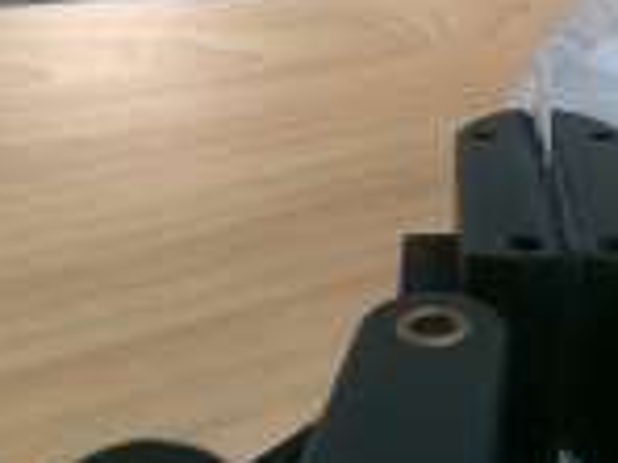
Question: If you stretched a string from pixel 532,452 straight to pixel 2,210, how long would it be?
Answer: 261 mm

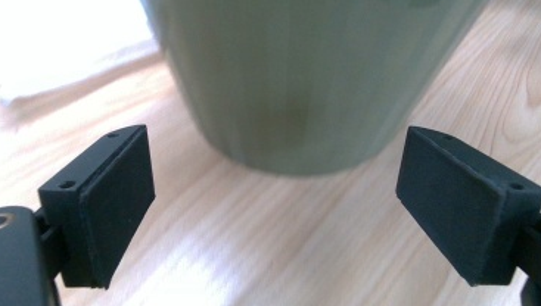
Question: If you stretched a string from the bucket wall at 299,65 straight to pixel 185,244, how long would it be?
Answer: 117 mm

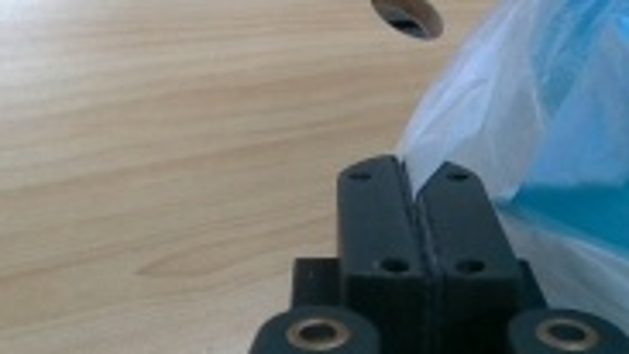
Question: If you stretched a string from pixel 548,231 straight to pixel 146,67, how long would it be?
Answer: 258 mm

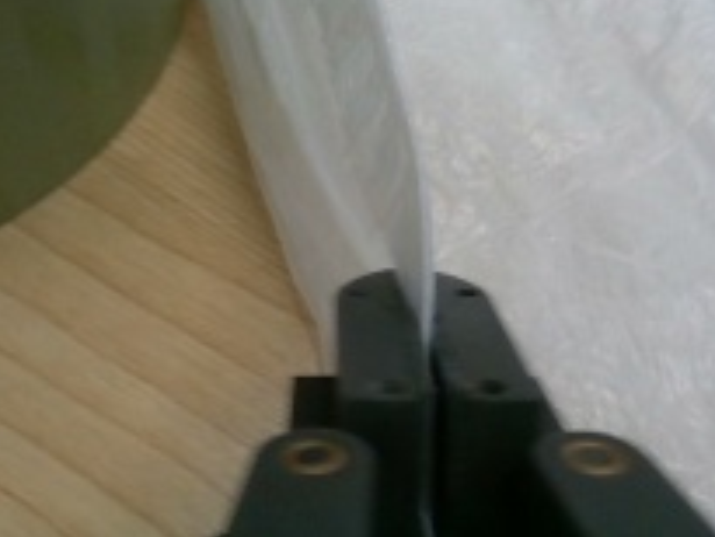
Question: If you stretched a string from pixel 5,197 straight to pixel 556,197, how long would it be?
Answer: 94 mm

